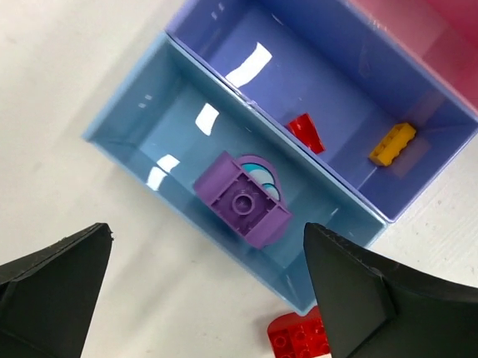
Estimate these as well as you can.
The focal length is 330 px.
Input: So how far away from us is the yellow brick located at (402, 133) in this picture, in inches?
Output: 9.0 inches.
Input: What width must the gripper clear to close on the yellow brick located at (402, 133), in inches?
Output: 0.6 inches.
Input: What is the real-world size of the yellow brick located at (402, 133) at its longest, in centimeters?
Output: 3.5 centimeters.
